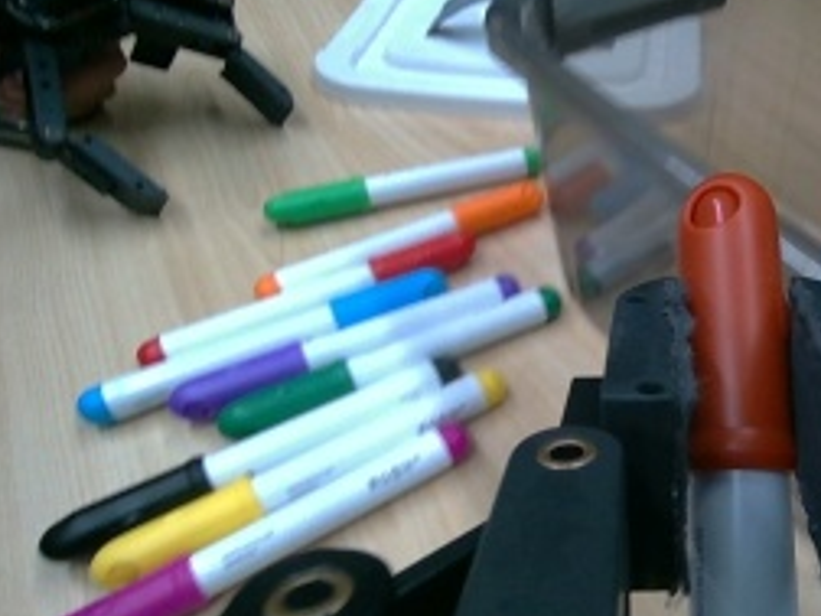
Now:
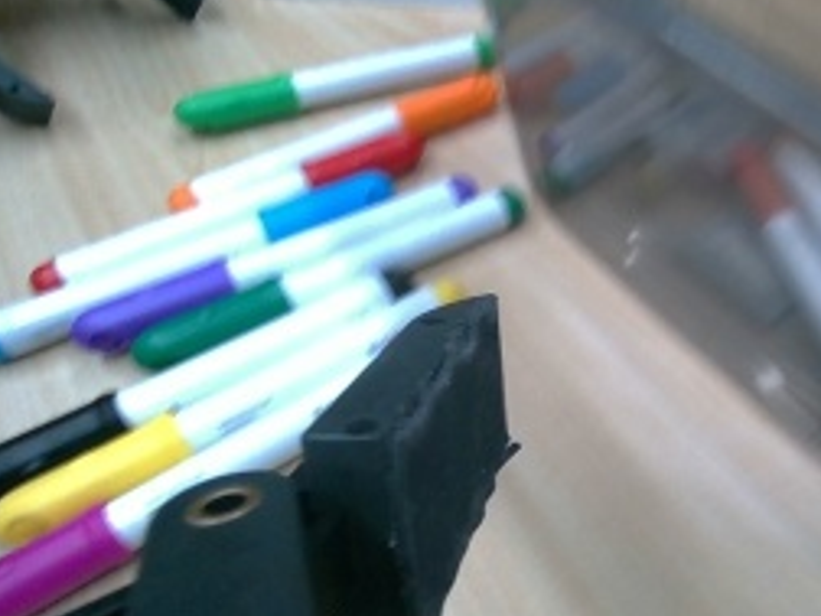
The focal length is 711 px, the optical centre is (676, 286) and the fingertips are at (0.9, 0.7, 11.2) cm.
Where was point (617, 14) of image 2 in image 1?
[632, 144]
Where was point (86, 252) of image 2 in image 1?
[185, 331]
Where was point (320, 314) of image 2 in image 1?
[379, 394]
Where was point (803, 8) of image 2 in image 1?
[816, 121]
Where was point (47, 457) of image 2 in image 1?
[143, 512]
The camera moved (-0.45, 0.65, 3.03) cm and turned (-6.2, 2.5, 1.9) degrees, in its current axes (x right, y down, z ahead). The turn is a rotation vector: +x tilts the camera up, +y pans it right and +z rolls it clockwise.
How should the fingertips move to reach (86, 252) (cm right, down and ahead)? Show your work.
Same point in image 1: (185, 331)
Lens distortion: small
Without the rotation = (185, 331) rotated by (6.2, -2.5, -1.9) degrees = (139, 271)
Parallax in x = 139 - 86 = 53 px
Pixels from centre = 139 - 676 = -537 px
Depth = (focal length · move right - pixels from centre · move ahead) / parallax = (711 · (-0.45) - (-537) · 3.03) / 53 = (-319.95 - (-1627.11)) / 53 = 1307.16 / 53 = 24.7 cm
Right of the camera ≈ -20.7 cm
Down from the camera ≈ -1.2 cm
From the fingertips = (right, down, depth) - fingertips = (-20.7, -1.2, 24.7) - (0.9, 0.7, 11.2) = (-21.6, -1.9, 13.5) cm
Between the fingers? no
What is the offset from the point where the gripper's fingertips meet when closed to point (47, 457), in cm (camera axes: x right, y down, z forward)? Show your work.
Same point in image 1: (143, 512)
Lens distortion: small
Without the rotation = (143, 512) rotated by (6.2, -2.5, -1.9) degrees = (117, 454)
Parallax in x = 117 - 47 = 70 px
Pixels from centre = 117 - 676 = -559 px
Depth = (focal length · move right - pixels from centre · move ahead) / parallax = (711 · (-0.45) - (-559) · 3.03) / 70 = (-319.95 - (-1693.77)) / 70 = 1373.82 / 70 = 19.6 cm
Right of the camera ≈ -17.5 cm
Down from the camera ≈ 4.8 cm
From the fingertips = (right, down, depth) - fingertips = (-17.5, 4.8, 19.6) - (0.9, 0.7, 11.2) = (-18.4, 4.1, 8.4) cm
Between the fingers? no
